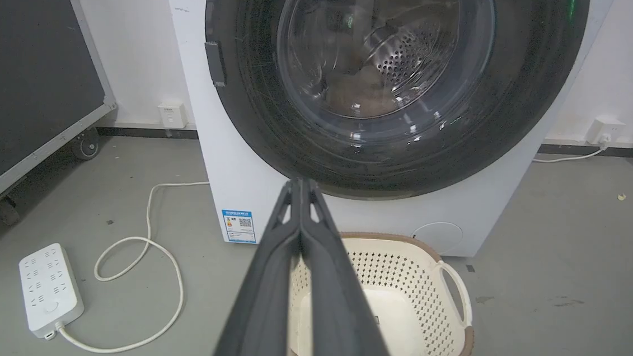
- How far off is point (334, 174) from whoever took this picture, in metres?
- 0.49 metres
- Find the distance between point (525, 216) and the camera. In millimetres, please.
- 829 millimetres
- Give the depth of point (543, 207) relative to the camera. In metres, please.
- 0.86 metres
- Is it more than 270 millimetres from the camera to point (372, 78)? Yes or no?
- yes
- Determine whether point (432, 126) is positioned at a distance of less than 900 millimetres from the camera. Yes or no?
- yes
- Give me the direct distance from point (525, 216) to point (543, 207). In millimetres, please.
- 85 millimetres
